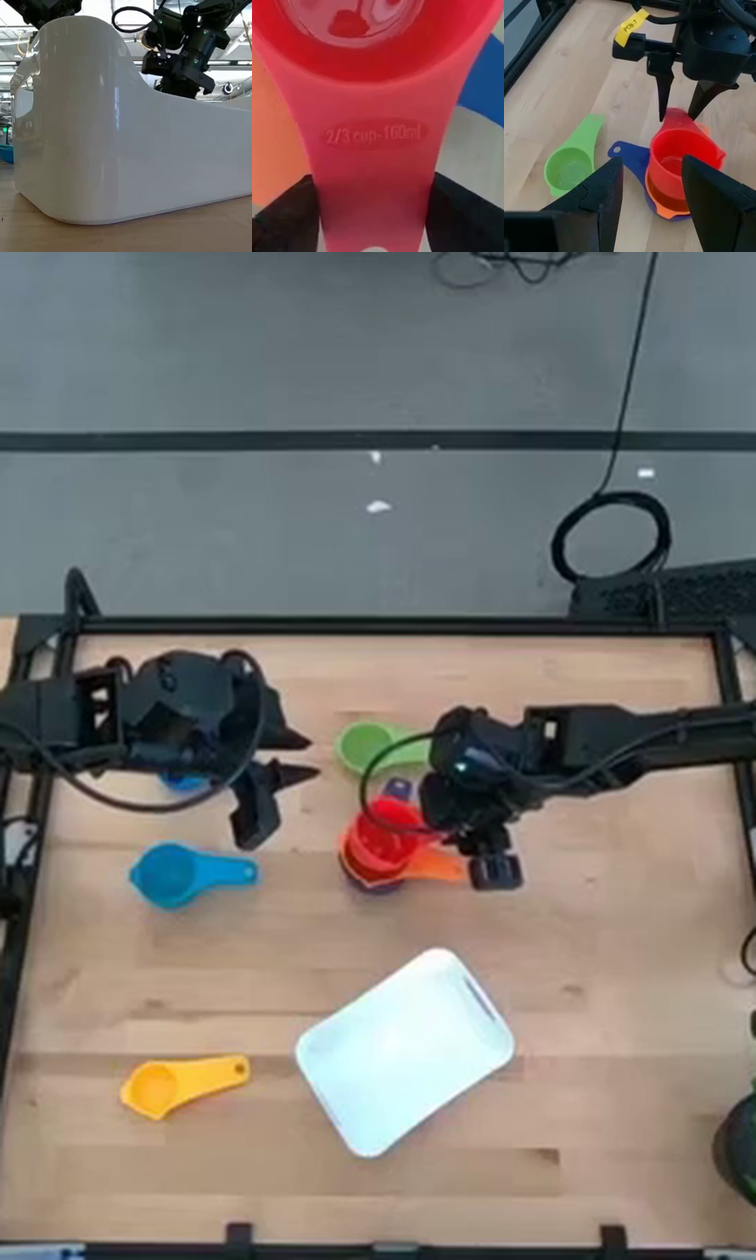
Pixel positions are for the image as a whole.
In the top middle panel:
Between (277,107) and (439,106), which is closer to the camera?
(439,106)

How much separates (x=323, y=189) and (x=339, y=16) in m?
0.05

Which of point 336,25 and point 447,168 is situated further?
point 447,168

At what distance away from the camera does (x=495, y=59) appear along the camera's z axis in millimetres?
151

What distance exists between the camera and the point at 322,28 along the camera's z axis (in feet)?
0.32

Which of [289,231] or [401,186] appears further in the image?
[401,186]

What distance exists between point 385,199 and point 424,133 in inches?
0.91

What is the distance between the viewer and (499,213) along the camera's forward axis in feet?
0.26

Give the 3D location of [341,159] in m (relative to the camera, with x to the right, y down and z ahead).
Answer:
(-0.010, 0.009, 0.090)

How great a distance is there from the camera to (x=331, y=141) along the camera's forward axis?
0.286 feet

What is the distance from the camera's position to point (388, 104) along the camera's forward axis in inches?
3.33

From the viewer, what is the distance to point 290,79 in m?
0.08

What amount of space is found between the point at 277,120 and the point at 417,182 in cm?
6.0

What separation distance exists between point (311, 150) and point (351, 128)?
0.49 inches

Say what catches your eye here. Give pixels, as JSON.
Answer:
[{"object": "orange cup", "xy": [252, 169]}]

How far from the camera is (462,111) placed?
19.6cm

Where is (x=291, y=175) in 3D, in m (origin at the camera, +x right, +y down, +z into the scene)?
(-0.035, 0.020, 0.136)

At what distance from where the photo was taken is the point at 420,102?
86 millimetres
